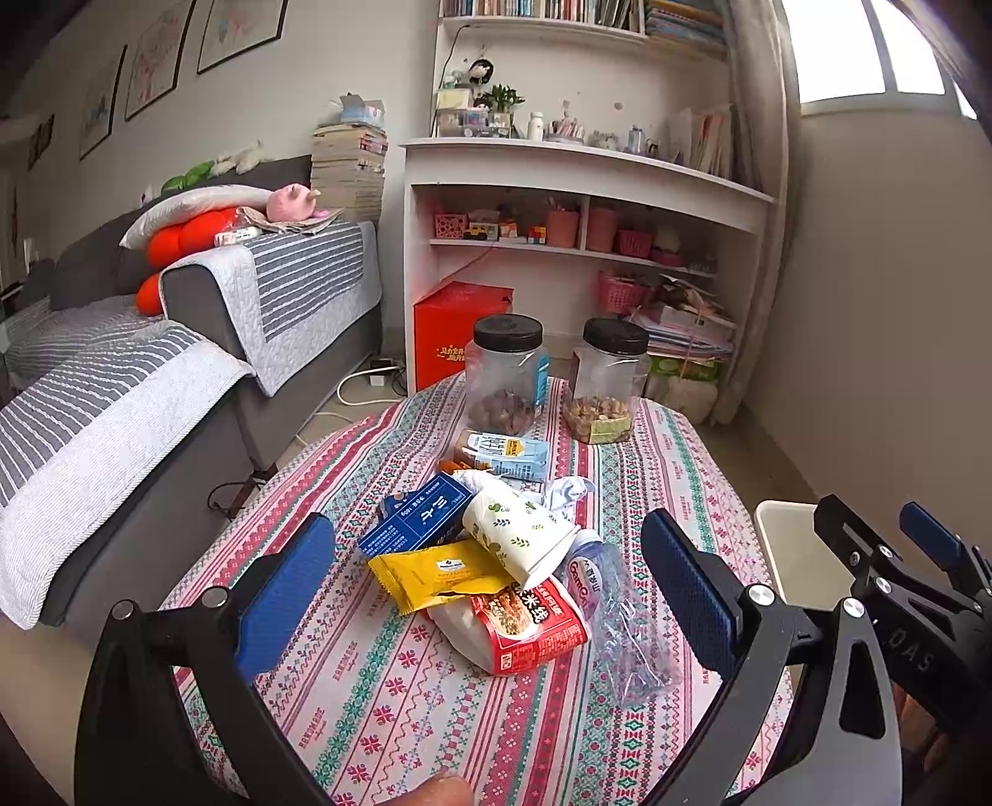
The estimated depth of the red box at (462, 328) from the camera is 106.9 cm.
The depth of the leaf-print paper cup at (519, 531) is 28.0 cm.
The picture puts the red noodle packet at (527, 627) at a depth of 25.7 cm.
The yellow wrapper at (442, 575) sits 28.2 cm from the camera.
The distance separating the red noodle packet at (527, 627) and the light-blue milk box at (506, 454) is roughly 25.4 cm.
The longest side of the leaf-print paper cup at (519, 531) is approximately 8.6 cm.
